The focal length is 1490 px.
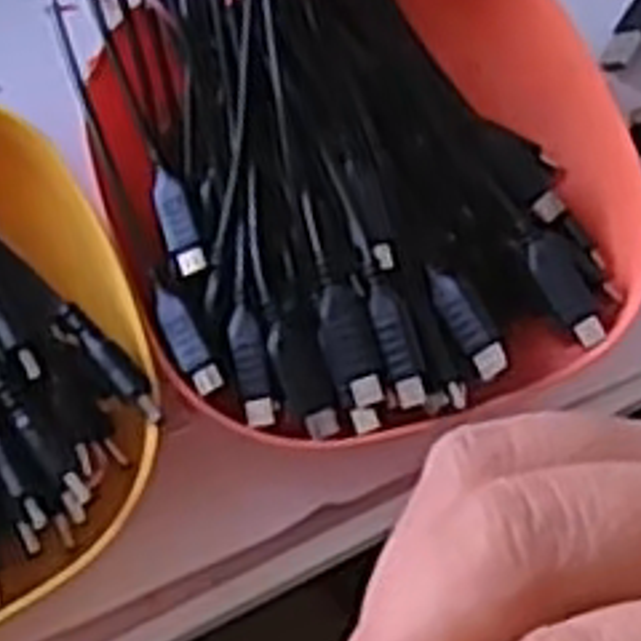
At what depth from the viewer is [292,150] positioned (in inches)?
14.83

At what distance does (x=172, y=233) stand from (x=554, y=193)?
0.346ft

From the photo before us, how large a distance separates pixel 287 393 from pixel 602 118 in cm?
11.4

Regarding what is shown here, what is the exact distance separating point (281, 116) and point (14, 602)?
0.441ft

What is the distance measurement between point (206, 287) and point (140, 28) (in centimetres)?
7.7

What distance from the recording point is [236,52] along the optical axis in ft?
1.258

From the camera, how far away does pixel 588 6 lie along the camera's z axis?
44.3 cm

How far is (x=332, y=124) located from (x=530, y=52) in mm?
67

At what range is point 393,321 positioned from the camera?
36.4 centimetres

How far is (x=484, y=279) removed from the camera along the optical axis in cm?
38.8

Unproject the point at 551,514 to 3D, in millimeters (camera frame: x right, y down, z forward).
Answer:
(27, 22, 177)

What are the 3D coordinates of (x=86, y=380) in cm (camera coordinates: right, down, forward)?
(-5.7, 1.4, 36.8)

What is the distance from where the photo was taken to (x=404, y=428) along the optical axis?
0.369 metres

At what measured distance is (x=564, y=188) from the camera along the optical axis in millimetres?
407

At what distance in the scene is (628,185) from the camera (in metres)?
0.392

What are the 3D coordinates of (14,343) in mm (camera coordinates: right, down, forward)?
(-74, 5, 363)

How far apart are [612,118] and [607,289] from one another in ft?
0.152

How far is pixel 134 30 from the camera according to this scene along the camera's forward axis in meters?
0.400
